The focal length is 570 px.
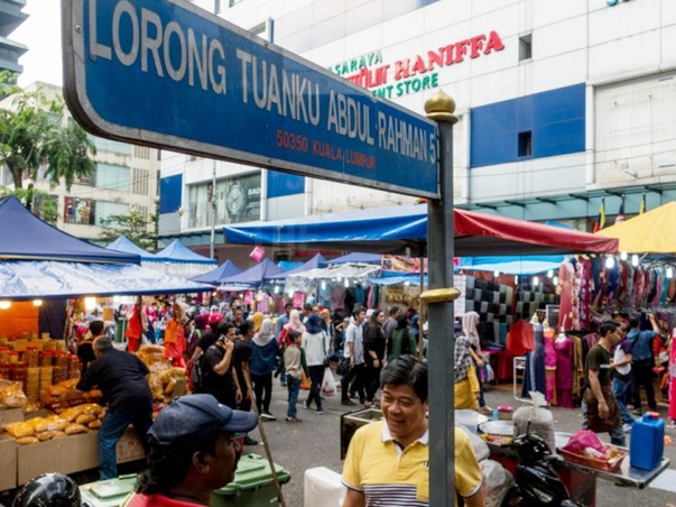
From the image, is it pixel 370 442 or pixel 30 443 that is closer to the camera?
pixel 370 442

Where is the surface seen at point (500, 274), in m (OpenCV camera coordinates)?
(4.09, 0.52, 14.19)

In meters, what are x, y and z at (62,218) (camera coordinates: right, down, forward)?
(-20.74, -2.66, 43.72)

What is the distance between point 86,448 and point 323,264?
13921 millimetres

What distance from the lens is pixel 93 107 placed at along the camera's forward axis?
42.1 inches

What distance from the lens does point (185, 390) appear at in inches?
309

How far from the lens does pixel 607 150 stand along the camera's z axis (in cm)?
1744

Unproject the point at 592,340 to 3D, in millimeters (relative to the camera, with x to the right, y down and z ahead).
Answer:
(4842, 1652, 10690)

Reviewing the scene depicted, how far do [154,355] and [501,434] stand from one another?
5.59 meters

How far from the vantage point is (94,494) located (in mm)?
4094

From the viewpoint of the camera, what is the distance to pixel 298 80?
149 centimetres

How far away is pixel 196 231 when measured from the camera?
33.9 meters

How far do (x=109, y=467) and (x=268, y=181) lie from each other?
2398 centimetres

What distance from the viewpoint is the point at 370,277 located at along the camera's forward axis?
679 inches

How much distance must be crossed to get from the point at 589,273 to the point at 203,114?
10025mm

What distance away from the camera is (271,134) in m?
1.40

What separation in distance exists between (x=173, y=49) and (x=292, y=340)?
31.9 feet

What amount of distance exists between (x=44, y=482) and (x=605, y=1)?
1996cm

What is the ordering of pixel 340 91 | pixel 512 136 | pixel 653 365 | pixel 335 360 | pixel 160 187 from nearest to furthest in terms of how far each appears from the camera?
pixel 340 91
pixel 653 365
pixel 335 360
pixel 512 136
pixel 160 187

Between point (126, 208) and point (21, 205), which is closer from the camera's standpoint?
point (21, 205)

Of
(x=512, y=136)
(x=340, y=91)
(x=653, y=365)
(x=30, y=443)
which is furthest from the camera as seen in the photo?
(x=512, y=136)

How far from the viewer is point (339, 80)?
1619mm

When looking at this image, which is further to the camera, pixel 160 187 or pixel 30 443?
pixel 160 187
